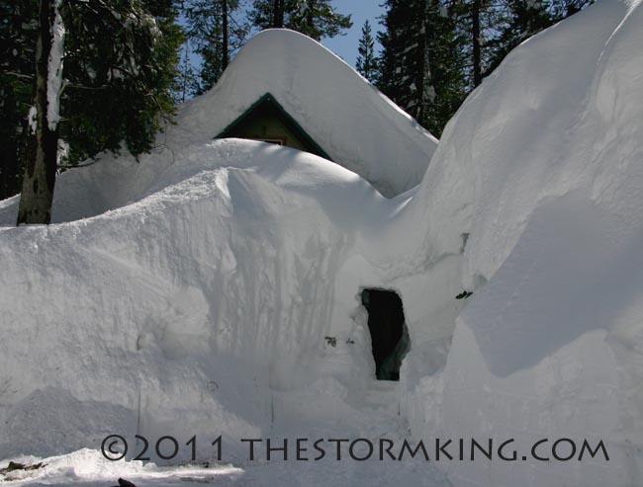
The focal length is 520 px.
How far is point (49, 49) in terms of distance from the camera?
8805mm

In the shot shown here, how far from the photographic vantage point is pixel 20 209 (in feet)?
28.6

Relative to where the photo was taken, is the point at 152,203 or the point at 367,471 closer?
the point at 367,471

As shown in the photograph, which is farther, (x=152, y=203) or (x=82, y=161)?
(x=82, y=161)

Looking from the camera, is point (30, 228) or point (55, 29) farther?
point (55, 29)

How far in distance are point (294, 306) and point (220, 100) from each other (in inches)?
281

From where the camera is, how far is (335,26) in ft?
64.6

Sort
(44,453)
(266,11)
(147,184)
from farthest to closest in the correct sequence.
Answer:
(266,11) → (147,184) → (44,453)

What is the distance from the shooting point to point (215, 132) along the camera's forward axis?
12711 mm

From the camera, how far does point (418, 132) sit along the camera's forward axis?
13117 mm

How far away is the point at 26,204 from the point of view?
8648 mm

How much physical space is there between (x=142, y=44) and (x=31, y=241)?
5535 millimetres

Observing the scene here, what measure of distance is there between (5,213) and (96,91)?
10.9 feet

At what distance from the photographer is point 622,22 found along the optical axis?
5547 mm

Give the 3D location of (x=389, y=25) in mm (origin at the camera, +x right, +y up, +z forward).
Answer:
(2452, 7912, 18906)

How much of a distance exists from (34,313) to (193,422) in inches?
99.4

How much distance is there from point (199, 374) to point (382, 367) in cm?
372

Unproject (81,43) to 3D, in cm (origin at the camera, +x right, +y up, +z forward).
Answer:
(-471, 392, 1026)

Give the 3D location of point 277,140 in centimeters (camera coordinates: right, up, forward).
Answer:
(-107, 250, 1267)

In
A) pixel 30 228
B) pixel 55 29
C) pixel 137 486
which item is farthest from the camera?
pixel 55 29

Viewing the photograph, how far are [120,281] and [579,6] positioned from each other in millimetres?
12359

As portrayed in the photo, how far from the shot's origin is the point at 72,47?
1042 cm

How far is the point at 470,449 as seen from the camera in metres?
5.18
